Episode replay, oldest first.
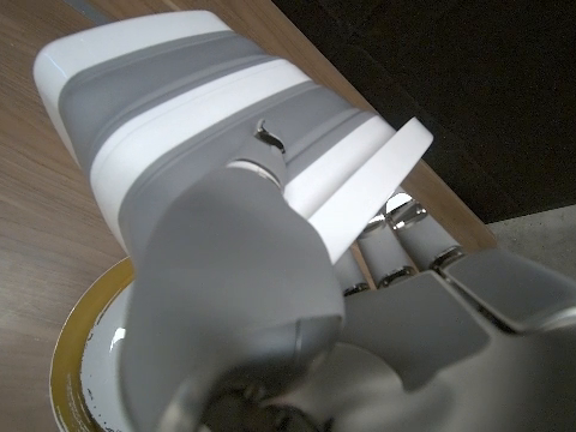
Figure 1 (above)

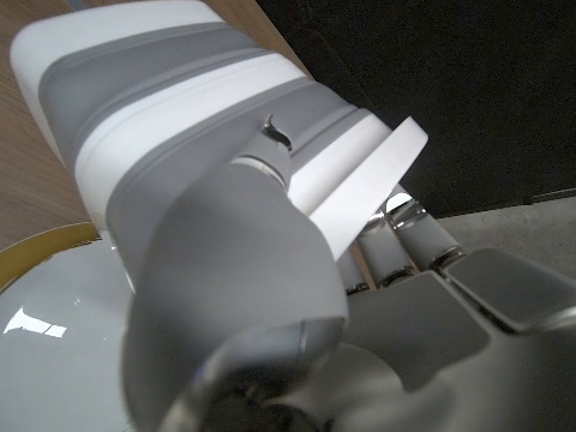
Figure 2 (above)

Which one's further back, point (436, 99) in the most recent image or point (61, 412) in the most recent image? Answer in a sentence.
Between point (61, 412) in the most recent image and point (436, 99) in the most recent image, the one that lies farther from the camera is point (436, 99) in the most recent image.
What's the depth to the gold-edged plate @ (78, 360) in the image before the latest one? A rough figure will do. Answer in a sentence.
The camera is separated from the gold-edged plate @ (78, 360) in the image before the latest one by 326 mm.
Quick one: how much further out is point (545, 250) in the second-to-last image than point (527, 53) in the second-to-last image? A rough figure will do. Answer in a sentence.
The depth offset of point (545, 250) in the second-to-last image relative to point (527, 53) in the second-to-last image is 334 mm.
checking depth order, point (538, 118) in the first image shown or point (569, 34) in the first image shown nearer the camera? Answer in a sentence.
Comparing point (538, 118) in the first image shown with point (569, 34) in the first image shown, the nearer to the camera is point (569, 34) in the first image shown.
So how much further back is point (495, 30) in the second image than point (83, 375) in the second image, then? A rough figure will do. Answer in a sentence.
Relative to point (83, 375) in the second image, point (495, 30) in the second image is further back by 107 mm.
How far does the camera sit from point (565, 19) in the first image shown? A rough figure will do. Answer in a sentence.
From the lens, point (565, 19) in the first image shown is about 395 mm away.
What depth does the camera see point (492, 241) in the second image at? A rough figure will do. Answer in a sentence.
As far as I can tell, point (492, 241) in the second image is 867 mm from the camera.
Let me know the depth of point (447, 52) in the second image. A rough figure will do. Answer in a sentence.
The distance between the lens and point (447, 52) in the second image is 493 mm.
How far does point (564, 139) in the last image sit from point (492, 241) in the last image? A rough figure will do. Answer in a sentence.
The distance from point (492, 241) in the last image to point (564, 139) in the last image is 402 mm.
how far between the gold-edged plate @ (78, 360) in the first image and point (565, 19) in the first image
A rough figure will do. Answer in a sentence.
In the real scene, the gold-edged plate @ (78, 360) in the first image and point (565, 19) in the first image are separated by 822 mm, point to point.
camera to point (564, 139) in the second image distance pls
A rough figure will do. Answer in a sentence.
The depth of point (564, 139) in the second image is 560 mm.
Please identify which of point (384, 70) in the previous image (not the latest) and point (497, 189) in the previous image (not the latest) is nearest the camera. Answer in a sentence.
For point (384, 70) in the previous image (not the latest) versus point (497, 189) in the previous image (not the latest), closer to the camera is point (384, 70) in the previous image (not the latest).
